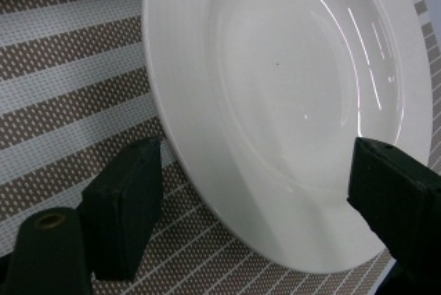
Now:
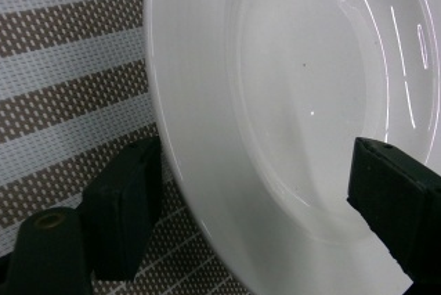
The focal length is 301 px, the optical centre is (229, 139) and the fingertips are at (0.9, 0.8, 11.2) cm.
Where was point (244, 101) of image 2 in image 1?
[228, 96]
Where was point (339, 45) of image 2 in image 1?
[307, 45]
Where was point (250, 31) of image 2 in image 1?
[229, 38]
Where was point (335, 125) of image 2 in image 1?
[311, 113]
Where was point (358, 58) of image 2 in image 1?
[326, 56]
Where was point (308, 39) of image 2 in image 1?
[279, 42]
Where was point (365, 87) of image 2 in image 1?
[335, 80]
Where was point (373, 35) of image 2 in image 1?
[338, 35]
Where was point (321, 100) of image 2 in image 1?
[296, 93]
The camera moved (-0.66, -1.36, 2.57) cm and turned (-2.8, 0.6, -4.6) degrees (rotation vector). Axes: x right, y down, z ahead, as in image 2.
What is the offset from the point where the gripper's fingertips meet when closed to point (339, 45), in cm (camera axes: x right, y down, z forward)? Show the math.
Match in image 1: (307, 45)
Lens distortion: small
Without the rotation = (307, 45) rotated by (2.8, -0.6, 4.6) degrees = (313, 35)
Shift in x = 313 − 339 = -26 px
Pixels from centre = 313 − 229 = 84 px
Depth = (focal length × move right − pixels from centre × move ahead) ÷ shift = (301 × (-0.66) − 84 × 2.57) ÷ (-26) = (-198.66 − 215.88) ÷ (-26) = -414.54 ÷ (-26) = 15.9 cm
Right of the camera = (x − centre x) × depth ÷ focal length = (339 − 229) × 15.9 ÷ 301 = 5.8 cm
Down from the camera = (y − centre y) × depth ÷ focal length = (45 − 139) × 15.9 ÷ 301 = -5.0 cm
From the fingertips = (right, down, depth) − fingertips = (5.8, -5.0, 15.9) − (0.9, 0.8, 11.2) = (4.9, -5.8, 4.7) cm
Would closing now pinch that exact spot? no
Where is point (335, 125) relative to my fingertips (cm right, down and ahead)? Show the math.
Match in image 1: (311, 113)
Lens distortion: small
Without the rotation = (311, 113) rotated by (2.8, -0.6, 4.6) degrees = (310, 105)
Shift in x = 310 − 335 = -25 px
Pixels from centre = 310 − 229 = 81 px
Depth = (focal length × move right − pixels from centre × move ahead) ÷ shift = (301 × (-0.66) − 81 × 2.57) ÷ (-25) = (-198.66 − 208.17) ÷ (-25) = -406.83 ÷ (-25) = 16.3 cm
Right of the camera = (x − centre x) × depth ÷ focal length = (335 − 229) × 16.3 ÷ 301 = 5.7 cm
Down from the camera = (y − centre y) × depth ÷ focal length = (125 − 139) × 16.3 ÷ 301 = -0.8 cm
From the fingertips = (right, down, depth) − fingertips = (5.7, -0.8, 16.3) − (0.9, 0.8, 11.2) = (4.8, -1.6, 5.1) cm
Would closing now pinch that exact spot? no
